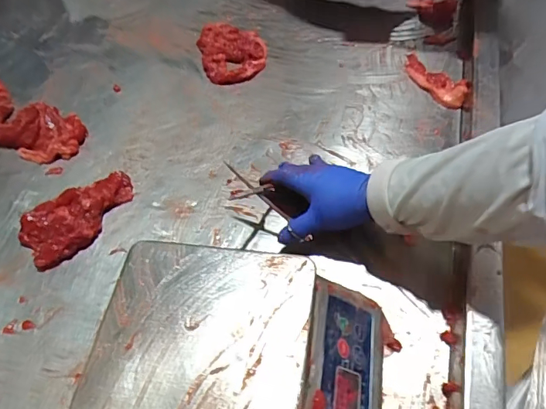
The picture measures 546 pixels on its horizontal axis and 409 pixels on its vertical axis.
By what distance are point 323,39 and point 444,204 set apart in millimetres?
462

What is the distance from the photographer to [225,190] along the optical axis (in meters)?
0.66

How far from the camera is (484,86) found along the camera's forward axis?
0.69 meters

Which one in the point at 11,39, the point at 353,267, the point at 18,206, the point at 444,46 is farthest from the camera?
the point at 11,39

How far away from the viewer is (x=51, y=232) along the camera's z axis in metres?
0.60

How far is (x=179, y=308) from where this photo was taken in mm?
427

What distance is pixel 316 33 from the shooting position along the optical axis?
834 mm

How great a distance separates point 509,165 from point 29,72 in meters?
0.76

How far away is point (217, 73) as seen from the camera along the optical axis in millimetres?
776

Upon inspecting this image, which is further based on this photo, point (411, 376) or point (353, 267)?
point (353, 267)

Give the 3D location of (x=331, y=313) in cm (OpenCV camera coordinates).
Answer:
(5.8, 10.8, 46.0)

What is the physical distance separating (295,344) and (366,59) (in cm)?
54.2

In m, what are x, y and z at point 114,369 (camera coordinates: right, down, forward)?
(-0.134, 0.139, 0.395)

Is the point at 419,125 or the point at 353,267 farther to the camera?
the point at 419,125

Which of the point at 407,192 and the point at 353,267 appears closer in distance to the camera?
the point at 407,192

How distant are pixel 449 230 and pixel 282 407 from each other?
0.24 m

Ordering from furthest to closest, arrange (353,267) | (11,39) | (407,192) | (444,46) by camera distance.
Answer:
(11,39), (444,46), (353,267), (407,192)

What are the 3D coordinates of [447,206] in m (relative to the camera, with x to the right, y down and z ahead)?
(0.174, 0.002, 0.466)

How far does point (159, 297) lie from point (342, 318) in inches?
7.09

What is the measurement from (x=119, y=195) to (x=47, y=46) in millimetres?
380

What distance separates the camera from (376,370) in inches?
18.40

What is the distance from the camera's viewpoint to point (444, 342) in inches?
20.06

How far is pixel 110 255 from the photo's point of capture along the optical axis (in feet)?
2.00
